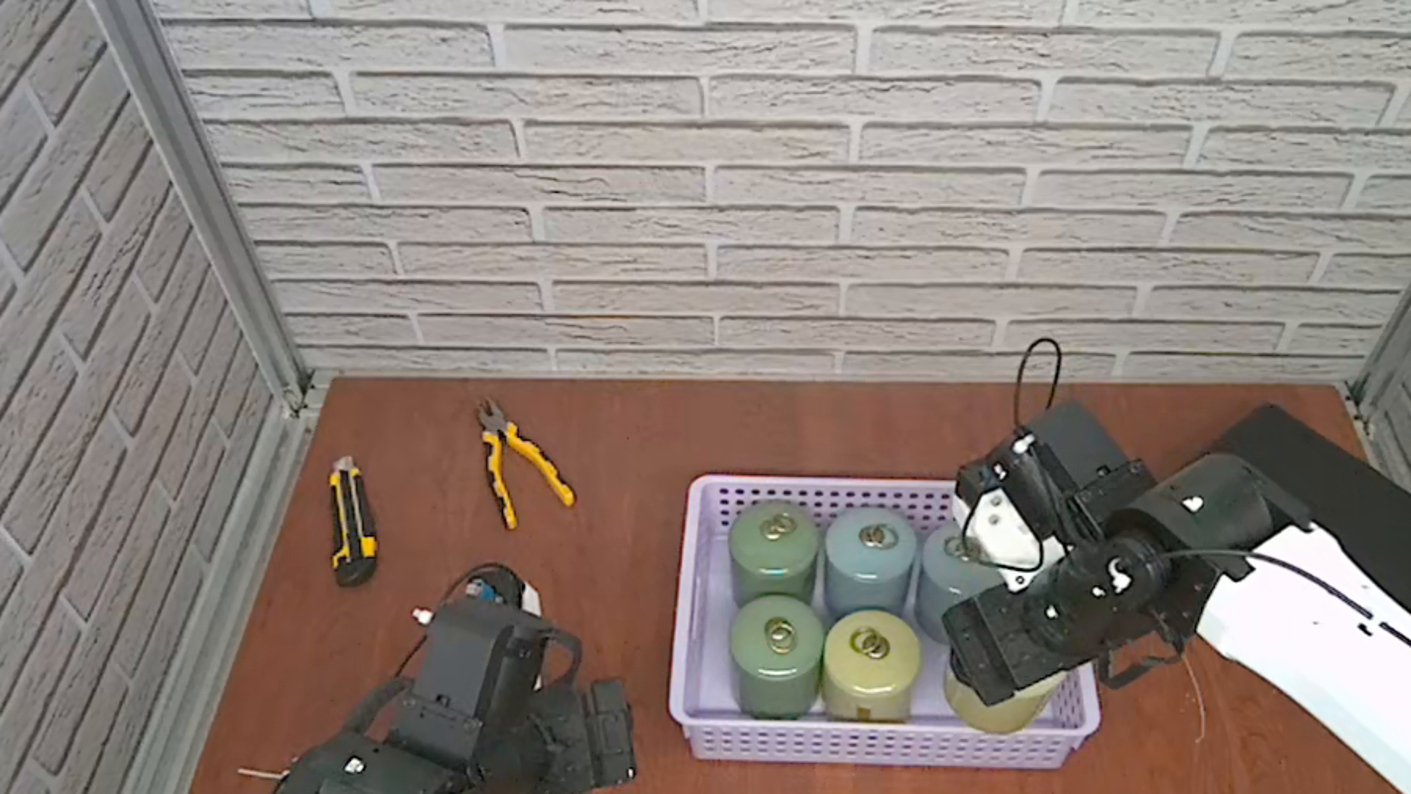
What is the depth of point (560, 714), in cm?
71.6
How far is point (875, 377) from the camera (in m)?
1.25
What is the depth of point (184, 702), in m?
1.04
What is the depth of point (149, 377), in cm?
99.8
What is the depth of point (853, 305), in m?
1.19
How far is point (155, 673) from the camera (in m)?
1.02
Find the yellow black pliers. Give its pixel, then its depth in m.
(499, 432), 1.163 m
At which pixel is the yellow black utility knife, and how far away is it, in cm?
(355, 553), 106.8 cm
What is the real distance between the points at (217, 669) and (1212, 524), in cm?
87.2
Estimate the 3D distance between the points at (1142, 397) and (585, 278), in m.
0.61
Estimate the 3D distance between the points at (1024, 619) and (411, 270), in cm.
75.7
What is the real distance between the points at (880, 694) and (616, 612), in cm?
27.3
